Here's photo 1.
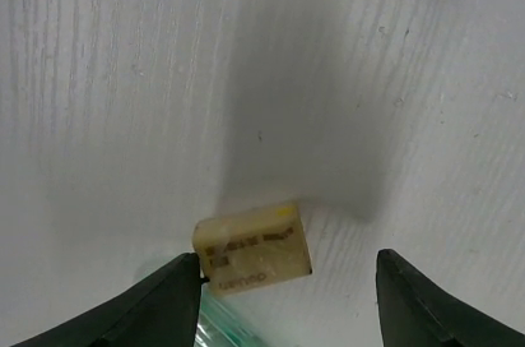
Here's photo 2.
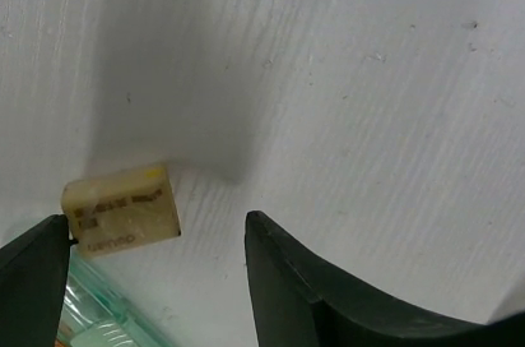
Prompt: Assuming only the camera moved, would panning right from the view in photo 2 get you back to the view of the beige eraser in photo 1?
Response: No.

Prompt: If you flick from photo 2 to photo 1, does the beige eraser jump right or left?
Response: Right.

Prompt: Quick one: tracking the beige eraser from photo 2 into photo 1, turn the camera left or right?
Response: Right.

